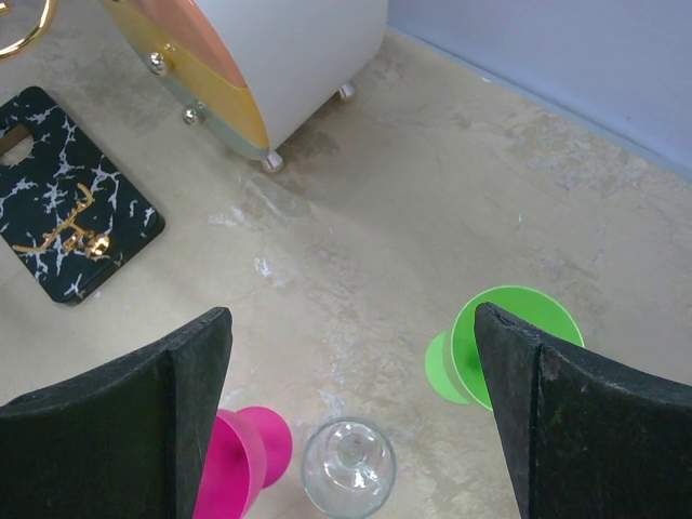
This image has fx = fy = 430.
What depth would a depth sensor at the camera report for the surface at (413,172)? Roughly is fine.
approx. 0.49 m
What depth would a depth sensor at the camera report for the surface at (427,200)? Roughly is fine.
approx. 0.48 m
What depth would a depth sensor at the camera report for the surface at (371,81)? Roughly is fine.
approx. 0.53 m
